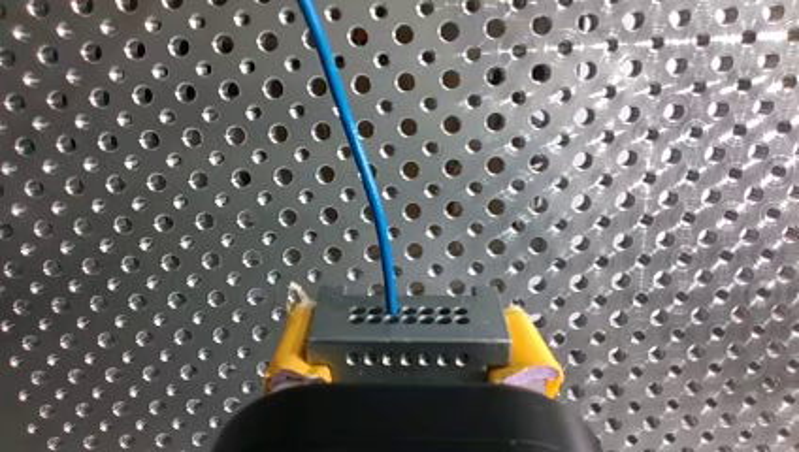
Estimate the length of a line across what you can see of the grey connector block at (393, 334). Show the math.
Actual size: about 4.4 cm
Opposite edges: (310, 334), (507, 336)
Apparent size = sqrt((507 - 310)^2 + (336 - 334)^2) = 197 px
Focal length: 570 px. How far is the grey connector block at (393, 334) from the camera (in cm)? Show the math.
Distance from the camera = focal length * actual size / apparent size = 570 * 4.4 / 197 = 12.7 cm
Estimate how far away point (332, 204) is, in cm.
27.2
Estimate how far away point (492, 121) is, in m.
0.263
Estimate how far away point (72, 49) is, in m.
0.256
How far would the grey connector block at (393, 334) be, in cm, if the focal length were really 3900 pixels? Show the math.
Distance from the camera = focal length * actual size / apparent size = 3900 * 4.4 / 197 = 87.1 cm
